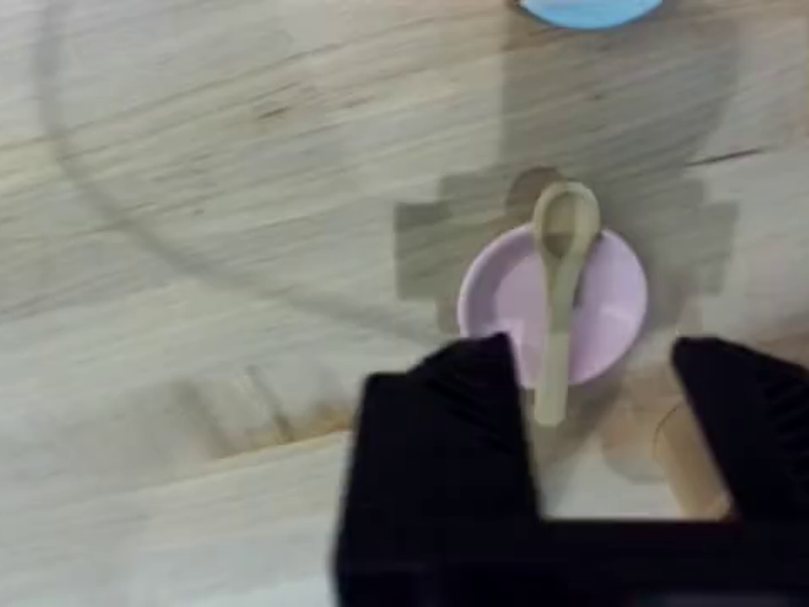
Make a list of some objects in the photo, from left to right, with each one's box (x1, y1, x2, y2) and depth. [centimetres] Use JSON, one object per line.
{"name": "pink bowl", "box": [457, 224, 647, 388], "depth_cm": 25.9}
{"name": "wooden spoon", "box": [533, 182, 602, 427], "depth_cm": 23.8}
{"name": "light brown wooden object", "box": [652, 405, 731, 519], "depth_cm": 29.0}

